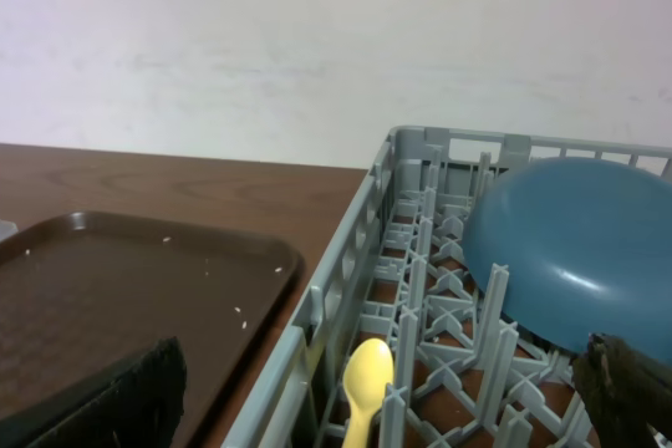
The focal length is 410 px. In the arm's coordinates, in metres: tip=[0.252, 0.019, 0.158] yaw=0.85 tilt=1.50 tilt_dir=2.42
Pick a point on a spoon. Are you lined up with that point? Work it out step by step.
Spoon: at (368, 381)
Going straight down, the gripper lands: below the image
Error right in the image ≈ -0.004 m
Error up in the image ≈ 0.108 m
Image right, in the arm's axes = (cos(yaw), sin(yaw)) = (cos(0.85), sin(0.85)) = (0.660, 0.751)
Image up, in the arm's axes = (-sin(yaw), cos(yaw)) = (-0.751, 0.660)
Move = error right × image right + error up × image up = -0.004 × (0.660, 0.751) + 0.108 × (-0.751, 0.660) = (-0.084, 0.068) m
New position = tip + move = (0.252, 0.019) + (-0.084, 0.068) = (0.168, 0.087) m
Distance to move = √((-0.084)² + 0.068²) = 0.108 m
Lined up (within 0.02 m)? 0.108 ≥ 0.02, so no
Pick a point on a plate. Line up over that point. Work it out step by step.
Plate: at (604, 254)
Going straight down, the gripper lands: below the image
Error right in the image ≈ 0.146 m
Error up in the image ≈ 0.151 m
Image right, in the arm's axes = (cos(yaw), sin(yaw)) = (cos(0.85), sin(0.85)) = (0.660, 0.751)
Image up, in the arm's axes = (-sin(yaw), cos(yaw)) = (-0.751, 0.660)
Move = error right × image right + error up × image up = 0.146 × (0.660, 0.751) + 0.151 × (-0.751, 0.660) = (-0.017, 0.209) m
New position = tip + move = (0.252, 0.019) + (-0.017, 0.209) = (0.235, 0.228) m
Distance to move = √((-0.017)² + 0.209²) = 0.210 m
Lined up before moving (within 0.02 m)? 0.210 ≥ 0.02, so no
